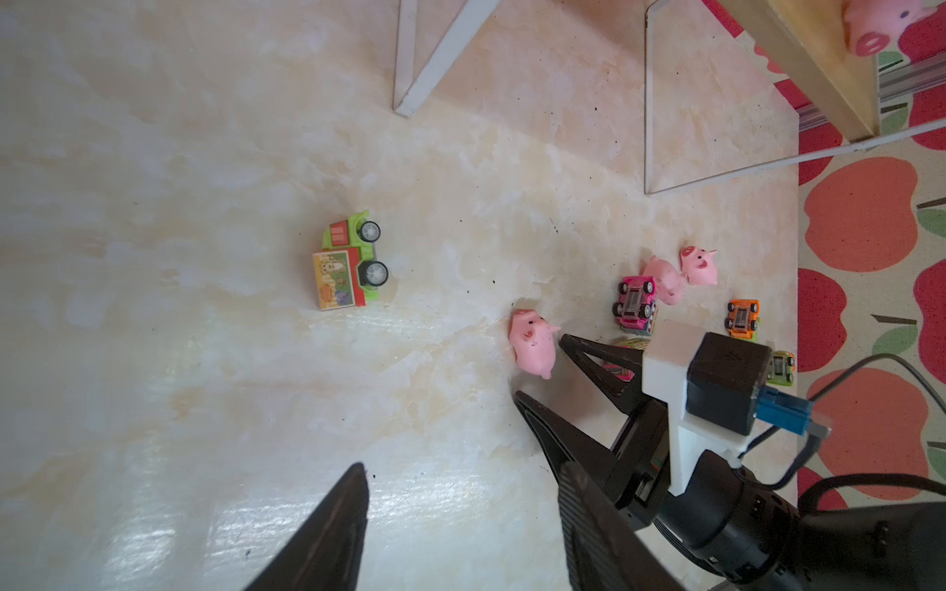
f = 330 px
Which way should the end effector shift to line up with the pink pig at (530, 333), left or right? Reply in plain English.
Right, as far as I can tell.
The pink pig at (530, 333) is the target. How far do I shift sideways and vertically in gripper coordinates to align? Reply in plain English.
The gripper should go 48 mm to the right and 53 mm down.
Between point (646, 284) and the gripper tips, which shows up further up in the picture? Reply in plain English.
In the picture, point (646, 284) appears further up.
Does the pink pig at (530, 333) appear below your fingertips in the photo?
No.
